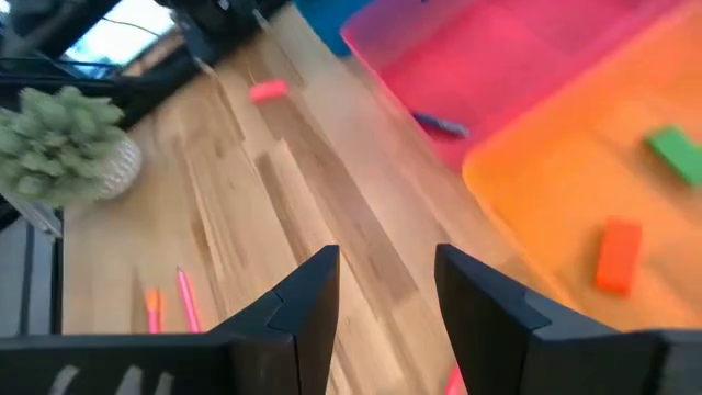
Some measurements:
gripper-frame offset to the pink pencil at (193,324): Left 176 mm / down 187 mm / forward 191 mm
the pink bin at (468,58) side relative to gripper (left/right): Right
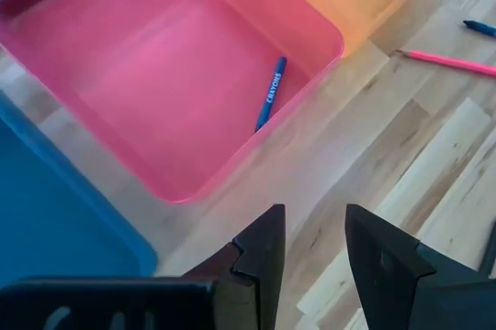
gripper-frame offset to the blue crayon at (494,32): Right 219 mm / up 86 mm / forward 274 mm
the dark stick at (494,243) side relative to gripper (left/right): Right
